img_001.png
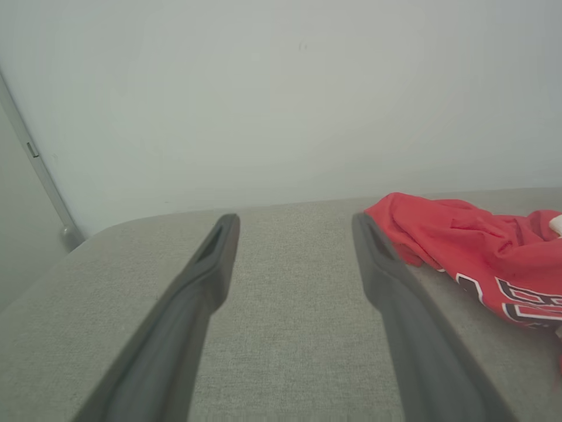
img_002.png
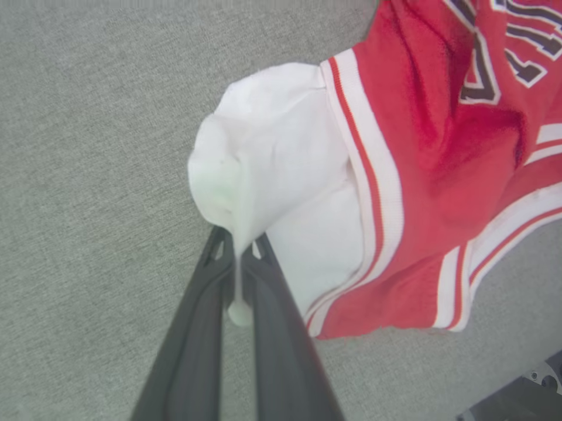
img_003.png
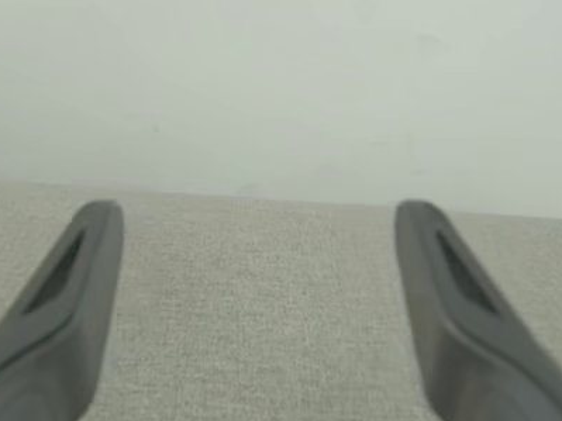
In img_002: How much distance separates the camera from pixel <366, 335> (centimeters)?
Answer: From where the picture was taken, pixel <366, 335> is about 16.6 centimetres away.
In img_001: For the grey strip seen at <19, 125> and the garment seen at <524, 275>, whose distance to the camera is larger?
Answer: Ranking the grey strip seen at <19, 125> and the garment seen at <524, 275> by depth, the farther comes out as the grey strip.
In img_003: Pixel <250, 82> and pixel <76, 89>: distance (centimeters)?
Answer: As the crow flies, pixel <250, 82> to pixel <76, 89> is 15.7 centimetres.
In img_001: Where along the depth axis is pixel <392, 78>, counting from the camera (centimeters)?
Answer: From the look of it, pixel <392, 78> is 55.5 centimetres from the camera.
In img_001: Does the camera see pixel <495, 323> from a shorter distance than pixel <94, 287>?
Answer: yes
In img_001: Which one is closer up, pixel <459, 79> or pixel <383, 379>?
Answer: Out of pixel <459, 79> and pixel <383, 379>, closest to the camera is pixel <383, 379>.
